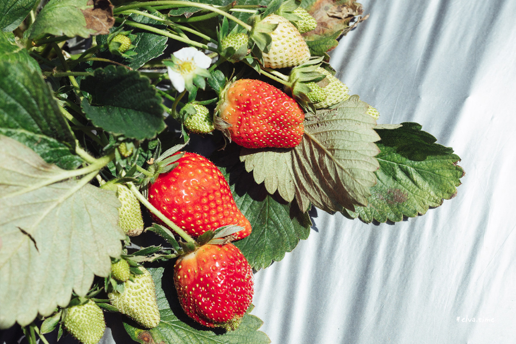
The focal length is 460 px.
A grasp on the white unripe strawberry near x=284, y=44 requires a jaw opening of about 0.023 m.
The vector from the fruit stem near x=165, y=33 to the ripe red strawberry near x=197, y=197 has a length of 0.072 m.
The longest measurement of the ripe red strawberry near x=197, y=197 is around 0.047 m.
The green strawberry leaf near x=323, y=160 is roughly 0.059 m across.
